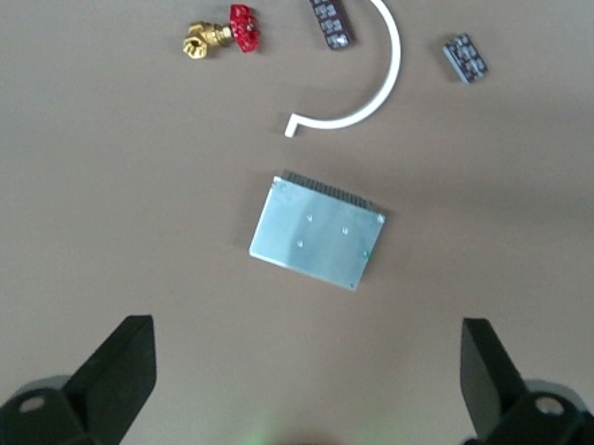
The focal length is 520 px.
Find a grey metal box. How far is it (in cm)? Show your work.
Pixel: (319, 230)
Edges: (262, 210), (371, 250)
Size in pixels = sqrt((371 - 262)^2 + (250 - 210)^2) = 116 px
Physical size ≈ 13.0 cm
Distance = focal length * physical size / size in pixels = 520 * 13.0 / 116 = 58.3 cm
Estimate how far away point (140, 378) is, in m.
0.142
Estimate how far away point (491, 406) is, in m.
0.120
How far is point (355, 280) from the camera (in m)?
0.597
